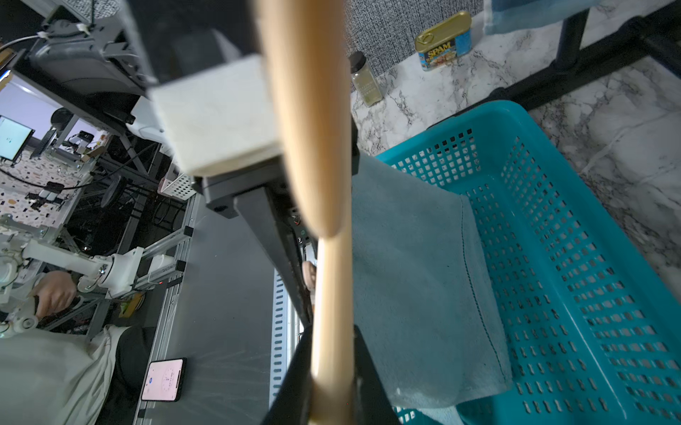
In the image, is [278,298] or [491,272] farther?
[278,298]

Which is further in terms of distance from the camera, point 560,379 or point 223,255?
point 223,255

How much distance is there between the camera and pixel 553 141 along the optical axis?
1.098 ft

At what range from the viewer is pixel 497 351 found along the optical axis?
0.878 feet

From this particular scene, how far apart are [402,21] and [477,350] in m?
0.63

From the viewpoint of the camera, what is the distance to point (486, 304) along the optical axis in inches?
11.30

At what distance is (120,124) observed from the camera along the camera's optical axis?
0.34 meters

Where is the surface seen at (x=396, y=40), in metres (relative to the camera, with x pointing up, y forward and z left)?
(0.384, 0.591, -0.161)

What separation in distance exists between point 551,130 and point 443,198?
0.20m

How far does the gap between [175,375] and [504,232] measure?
724 millimetres

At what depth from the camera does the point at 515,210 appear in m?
0.32

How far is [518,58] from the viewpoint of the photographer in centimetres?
40.9

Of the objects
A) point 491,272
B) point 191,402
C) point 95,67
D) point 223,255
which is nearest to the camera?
point 95,67

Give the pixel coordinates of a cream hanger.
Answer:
(324, 111)

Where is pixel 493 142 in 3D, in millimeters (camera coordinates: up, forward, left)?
(79, 313, -214)

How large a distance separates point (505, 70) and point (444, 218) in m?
0.31

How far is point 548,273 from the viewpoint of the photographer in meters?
0.28

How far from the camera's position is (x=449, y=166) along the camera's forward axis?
0.35 metres
